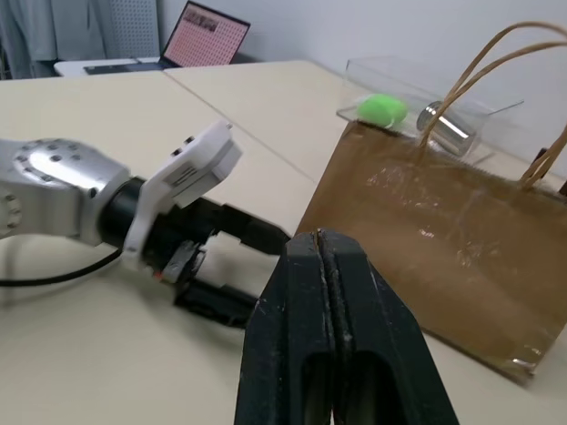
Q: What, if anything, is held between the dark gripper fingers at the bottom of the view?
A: Nothing can be seen held between them; the fingers appear closed together.
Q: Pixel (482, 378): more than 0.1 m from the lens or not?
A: yes
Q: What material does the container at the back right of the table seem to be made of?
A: It seems to be made of clear, see-through plastic.
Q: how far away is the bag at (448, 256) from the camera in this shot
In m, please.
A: 0.280
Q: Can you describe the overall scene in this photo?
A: A pale tabletop holds a brown bag with looped handles, with a clear container behind it holding a bright green item and a silvery cylinder. A white and grey robot arm with a black gripper reaches in from the left, while dark gripper fingers rise from the bottom edge. An open laptop sits in the background near a light-coloured wall.
